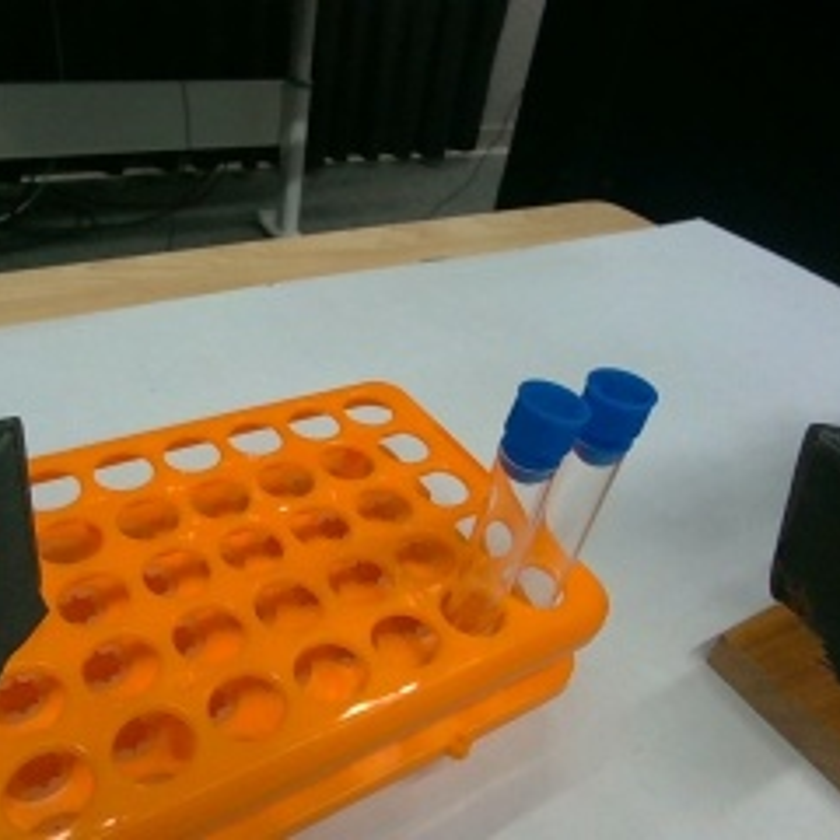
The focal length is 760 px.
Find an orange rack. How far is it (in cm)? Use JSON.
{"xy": [243, 677], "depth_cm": 18.3}
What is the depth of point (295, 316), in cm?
42.2
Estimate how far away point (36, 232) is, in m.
1.864
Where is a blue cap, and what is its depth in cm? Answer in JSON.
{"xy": [617, 397], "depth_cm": 17.3}
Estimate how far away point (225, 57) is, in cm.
206.3
